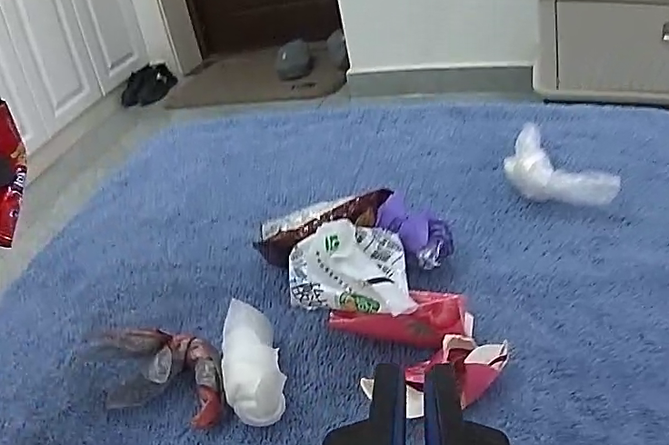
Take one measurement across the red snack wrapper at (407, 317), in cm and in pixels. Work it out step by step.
Physical size ≈ 7.6 cm
Endpoints: (332, 310), (472, 324)
Size in the image = √((472 − 332)² + (324 − 310)²) = 141 px
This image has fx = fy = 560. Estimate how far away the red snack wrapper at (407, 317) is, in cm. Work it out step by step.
Distance from the camera = focal length × physical size / size in the image = 560 × 7.6 / 141 = 30.2 cm
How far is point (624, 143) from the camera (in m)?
0.446
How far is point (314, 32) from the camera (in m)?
2.303
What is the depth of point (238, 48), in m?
2.442
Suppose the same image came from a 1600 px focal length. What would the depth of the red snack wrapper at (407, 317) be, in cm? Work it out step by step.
Distance from the camera = focal length × physical size / size in the image = 1600 × 7.6 / 141 = 86.2 cm
